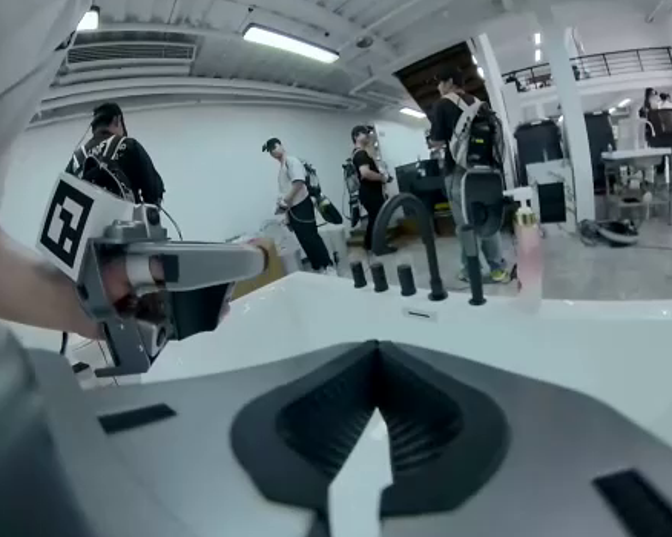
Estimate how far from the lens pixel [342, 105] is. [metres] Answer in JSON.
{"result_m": 3.542}
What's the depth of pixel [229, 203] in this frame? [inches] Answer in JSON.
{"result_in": 114.3}
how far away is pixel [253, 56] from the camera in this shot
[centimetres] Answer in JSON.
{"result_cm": 213.5}
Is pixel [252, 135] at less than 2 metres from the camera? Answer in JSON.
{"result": false}
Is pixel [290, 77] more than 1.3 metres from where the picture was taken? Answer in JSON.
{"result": true}
